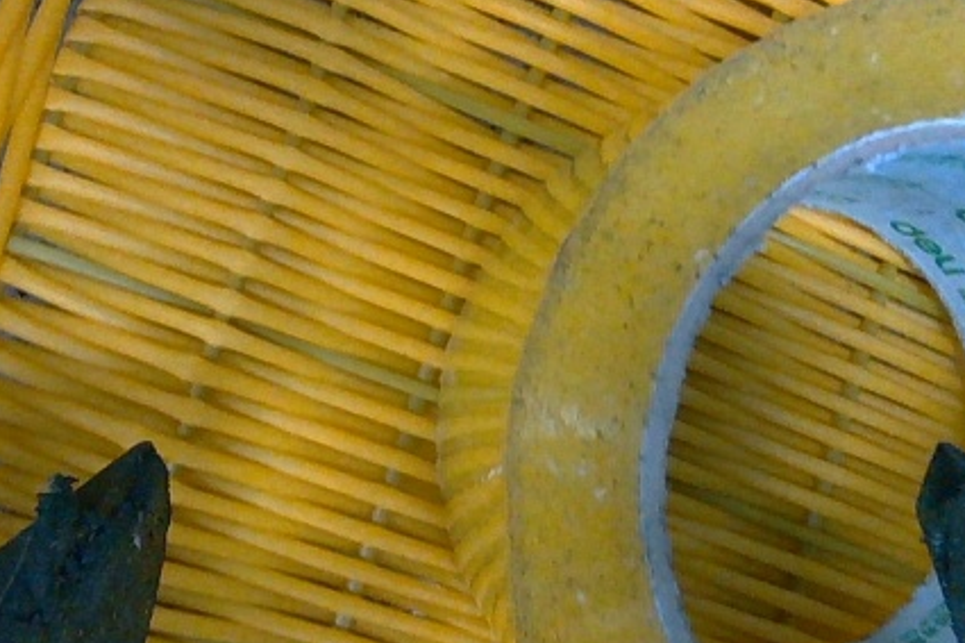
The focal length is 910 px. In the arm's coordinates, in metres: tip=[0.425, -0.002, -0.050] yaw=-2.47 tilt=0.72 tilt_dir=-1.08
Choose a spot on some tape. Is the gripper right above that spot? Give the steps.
Tape: at (636, 207)
Where the gripper would land: (545, 477)
Gap right in the picture ≈ 0.005 m
Gap up in the picture ≈ 0.028 m
Picture right, in the arm's axes = (cos(yaw), sin(yaw)) = (cos(-2.47), sin(-2.47)) = (-0.783, -0.622)
Picture up, in the arm's axes = (-sin(yaw), cos(yaw)) = (0.622, -0.783)
Move = gap right * picture right + gap up * picture up = 0.005 * (-0.783, -0.622) + 0.028 * (0.622, -0.783) = (0.014, -0.025) m
New position = tip + move = (0.425, -0.002) + (0.014, -0.025) = (0.439, -0.027) m
Distance to move = sqrt(0.014^2 + (-0.025)^2) = 0.029 m
Lined up (within 0.02 m)? 0.029 >= 0.02, so no
